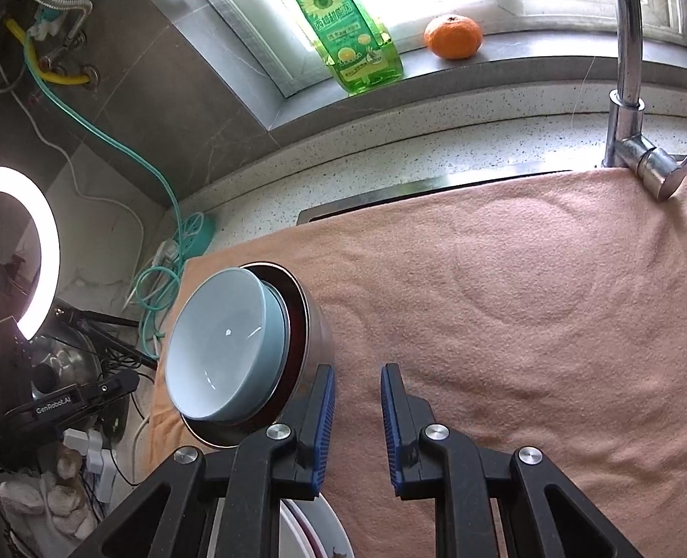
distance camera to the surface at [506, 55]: 0.266 metres
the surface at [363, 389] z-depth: 0.218 metres
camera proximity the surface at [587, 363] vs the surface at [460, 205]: the surface at [587, 363]
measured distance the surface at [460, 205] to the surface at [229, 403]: 0.242 metres
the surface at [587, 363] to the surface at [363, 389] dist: 0.164 metres
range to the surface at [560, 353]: 0.161 metres
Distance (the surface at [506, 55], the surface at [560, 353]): 0.352 metres
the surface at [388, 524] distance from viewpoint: 0.161 metres
